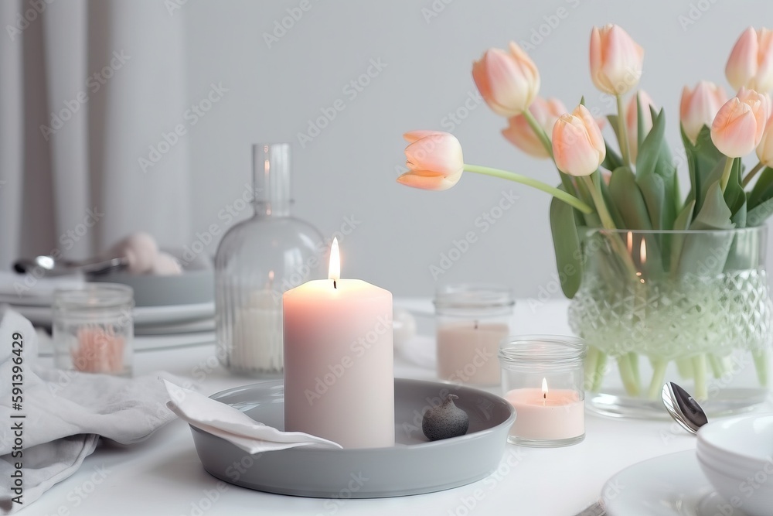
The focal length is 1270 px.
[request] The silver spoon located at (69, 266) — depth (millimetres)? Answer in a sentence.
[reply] The camera is 1575 millimeters from the silver spoon located at (69, 266).
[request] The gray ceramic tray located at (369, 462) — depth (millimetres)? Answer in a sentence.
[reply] The camera is 790 millimeters from the gray ceramic tray located at (369, 462).
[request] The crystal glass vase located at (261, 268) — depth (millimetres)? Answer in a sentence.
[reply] The camera is 1148 millimeters from the crystal glass vase located at (261, 268).
